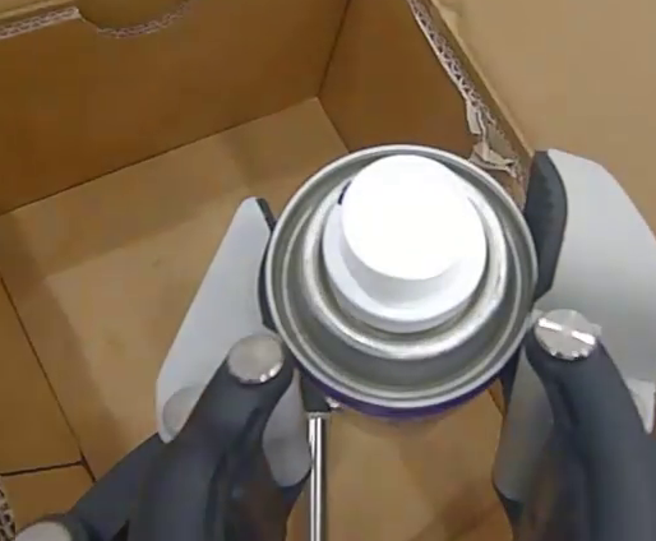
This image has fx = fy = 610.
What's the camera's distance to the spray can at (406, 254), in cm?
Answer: 8.2 centimetres
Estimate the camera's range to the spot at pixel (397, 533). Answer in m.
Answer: 0.363 metres
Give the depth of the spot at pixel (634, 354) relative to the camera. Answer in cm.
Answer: 8.8 centimetres
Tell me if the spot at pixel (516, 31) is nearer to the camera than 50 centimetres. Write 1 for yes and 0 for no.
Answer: 1
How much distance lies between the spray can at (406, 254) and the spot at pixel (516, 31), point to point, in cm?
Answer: 20.7 centimetres
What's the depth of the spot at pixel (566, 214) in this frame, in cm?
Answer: 9.5 centimetres
